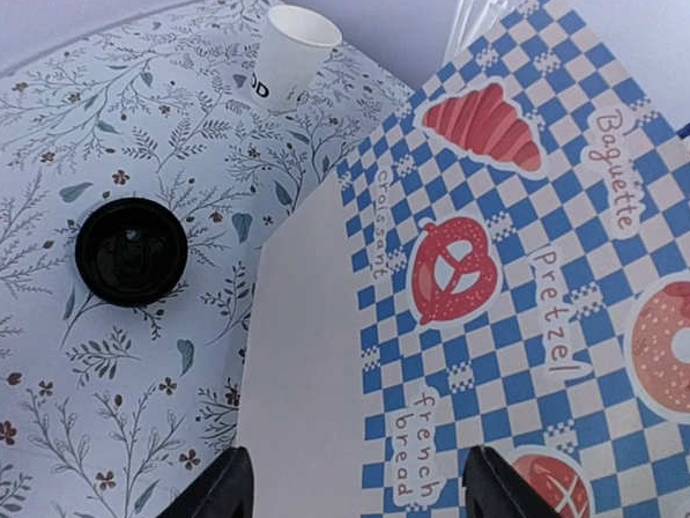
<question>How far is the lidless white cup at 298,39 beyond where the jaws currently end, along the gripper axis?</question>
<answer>35.5cm</answer>
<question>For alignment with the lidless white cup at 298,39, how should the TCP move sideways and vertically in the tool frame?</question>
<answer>6.2cm left, 14.5cm up</answer>
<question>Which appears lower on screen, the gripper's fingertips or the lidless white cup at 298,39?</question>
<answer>the gripper's fingertips</answer>
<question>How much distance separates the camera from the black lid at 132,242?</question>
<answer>28.1cm</answer>
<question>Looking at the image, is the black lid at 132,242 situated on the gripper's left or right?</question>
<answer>left</answer>
